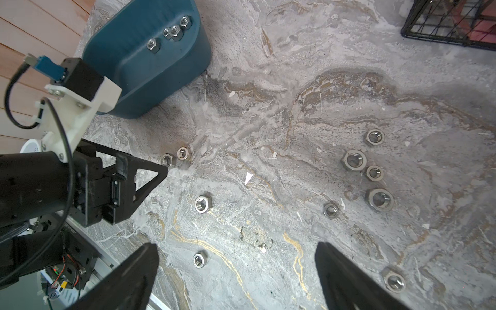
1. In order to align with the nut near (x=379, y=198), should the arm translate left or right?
right
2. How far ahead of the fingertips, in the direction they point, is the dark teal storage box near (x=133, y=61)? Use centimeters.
about 36cm
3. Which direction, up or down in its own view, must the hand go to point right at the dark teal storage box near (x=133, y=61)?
up
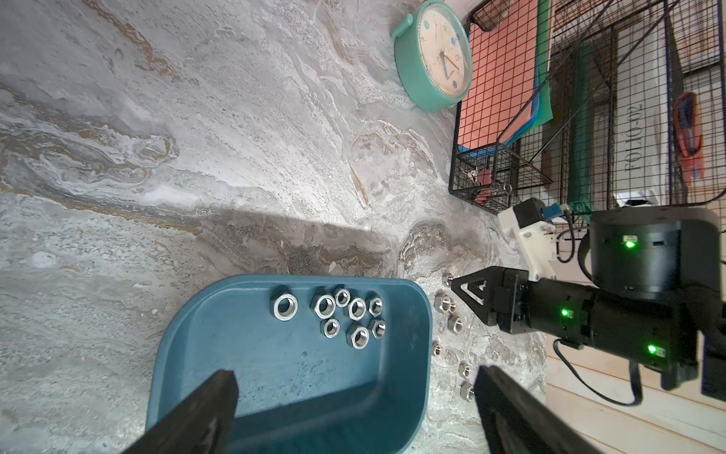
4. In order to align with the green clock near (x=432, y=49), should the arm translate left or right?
right
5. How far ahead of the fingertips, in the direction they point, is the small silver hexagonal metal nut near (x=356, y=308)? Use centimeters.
about 17cm
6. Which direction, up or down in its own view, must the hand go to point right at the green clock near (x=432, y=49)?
up
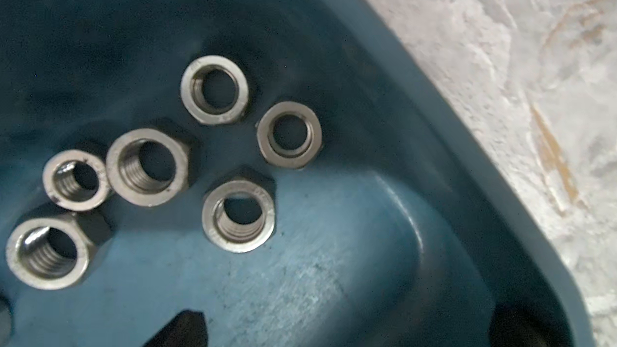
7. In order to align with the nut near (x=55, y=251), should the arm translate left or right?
left
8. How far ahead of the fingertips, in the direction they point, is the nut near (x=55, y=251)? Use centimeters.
about 2cm
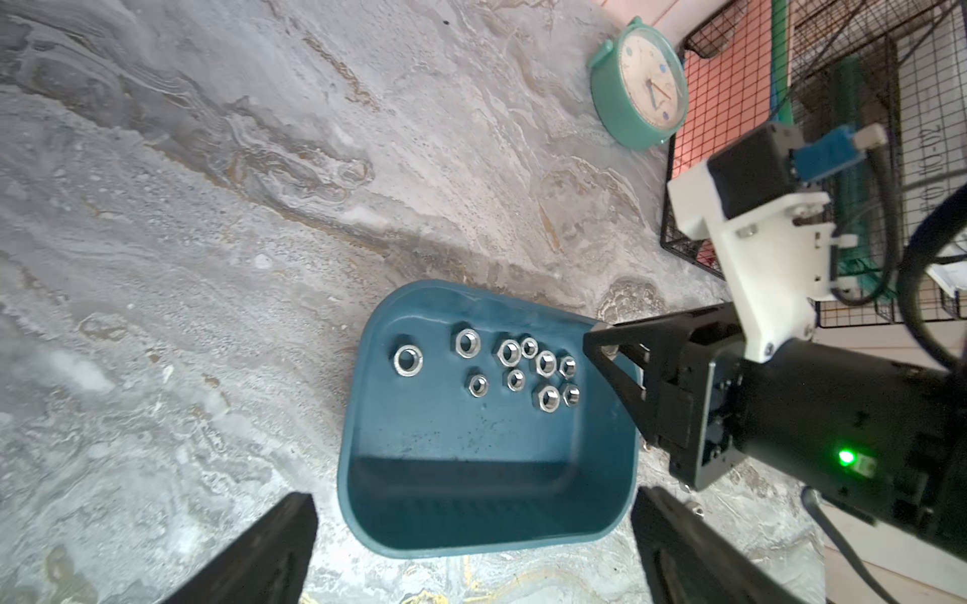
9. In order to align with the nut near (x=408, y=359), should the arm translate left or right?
left
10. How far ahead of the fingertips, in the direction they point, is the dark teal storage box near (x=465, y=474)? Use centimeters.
about 14cm
